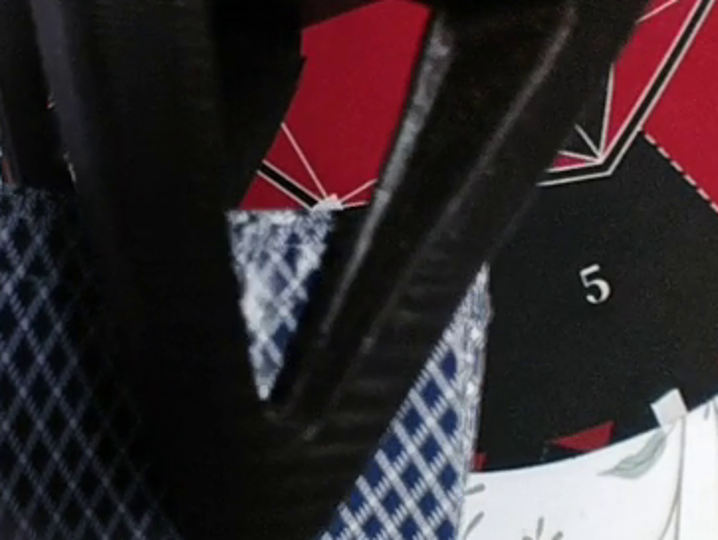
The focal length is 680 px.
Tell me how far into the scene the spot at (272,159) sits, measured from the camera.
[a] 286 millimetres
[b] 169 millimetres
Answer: [a] 286 millimetres
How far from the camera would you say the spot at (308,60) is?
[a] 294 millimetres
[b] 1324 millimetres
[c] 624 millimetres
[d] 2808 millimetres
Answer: [a] 294 millimetres
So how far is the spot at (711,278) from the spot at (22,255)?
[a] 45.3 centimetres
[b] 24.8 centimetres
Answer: [b] 24.8 centimetres
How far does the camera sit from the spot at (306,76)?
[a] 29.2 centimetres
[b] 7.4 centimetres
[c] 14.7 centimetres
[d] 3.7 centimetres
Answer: [a] 29.2 centimetres
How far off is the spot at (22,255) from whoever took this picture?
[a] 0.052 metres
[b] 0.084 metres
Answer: [a] 0.052 metres
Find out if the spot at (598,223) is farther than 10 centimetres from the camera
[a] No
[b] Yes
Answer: [b] Yes
